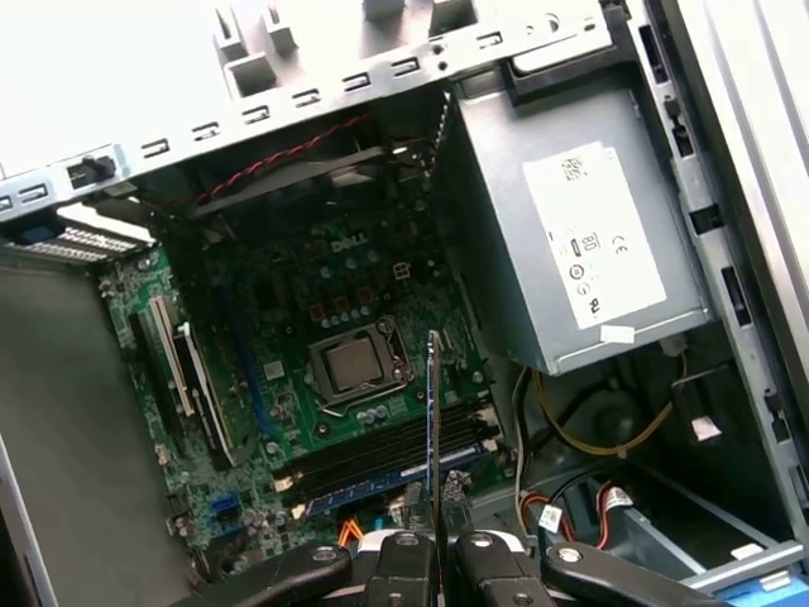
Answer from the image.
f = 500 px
### Is the CPU socket less than 4 inches wide from edge to edge?
a: Yes
b: No
a

### How far should the green motherboard at x=305, y=325 move left/right, up/down and forward/back, in the camera's frame, to reach where the CPU socket at x=360, y=363 is?
a: 1.6 inches left, 1.1 inches down, 0.2 inches back
b: 1.6 inches right, 1.1 inches up, 0.2 inches back
c: 1.6 inches right, 1.1 inches down, 0.2 inches back
d: 1.6 inches left, 1.1 inches up, 0.2 inches back
c

